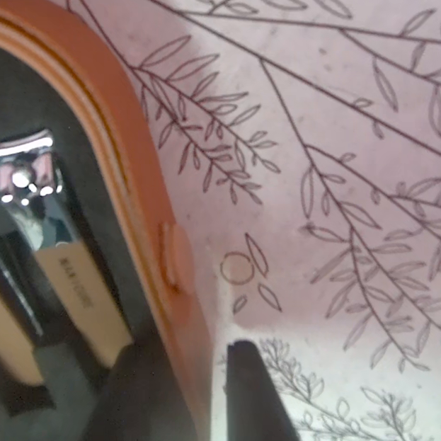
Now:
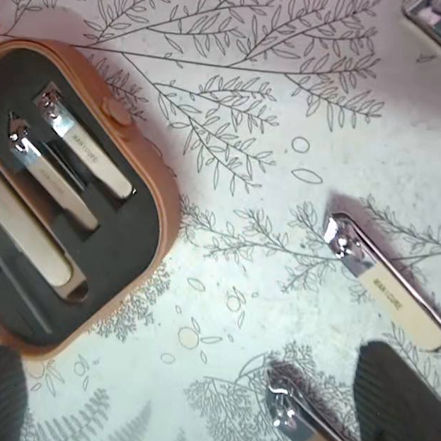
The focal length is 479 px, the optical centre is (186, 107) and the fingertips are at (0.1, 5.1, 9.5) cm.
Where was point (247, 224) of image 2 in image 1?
[375, 410]
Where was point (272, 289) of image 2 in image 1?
out of view
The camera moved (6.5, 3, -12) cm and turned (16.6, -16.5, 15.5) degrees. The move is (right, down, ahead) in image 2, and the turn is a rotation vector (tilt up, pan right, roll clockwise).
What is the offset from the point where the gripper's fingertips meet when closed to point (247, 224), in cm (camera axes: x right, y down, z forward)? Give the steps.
Same point in image 1: (375, 410)
Lens distortion: small
Corrected for the turn = (375, 410) rotated by (-16.6, 16.5, -15.5) degrees = (814, 648)
Disparity in x = 814 - 247 = 567 px
Pixels from centre = 814 - 186 = 628 px
Depth = (focal length · move right - pixels from centre · move ahead) / disparity = (479 · 6.5 - 628 · (-12)) / 567 = (3113.5 - (-7536)) / 567 = 10649.5 / 567 = 18.8 cm
Right of the camera ≈ 2.4 cm
Down from the camera ≈ 4.2 cm
From the fingertips = (right, down, depth) - fingertips = (2.4, 4.2, 18.8) - (0.1, 5.1, 9.5) = (2.3, -0.9, 9.3) cm
Is that point where the fingertips would close? no
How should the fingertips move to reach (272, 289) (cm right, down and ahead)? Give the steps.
Same point in image 1: out of view, so can't triangulate
Depth by eye ≈ 18.9 cm
Right of the camera ≈ 3.4 cm
Down from the camera ≈ 6.7 cm
From the fingertips = (right, down, depth) - fingertips = (3.4, 6.7, 18.9) - (0.1, 5.1, 9.5) = (3.3, 1.6, 9.4) cm
Is that point where the fingertips would close? no
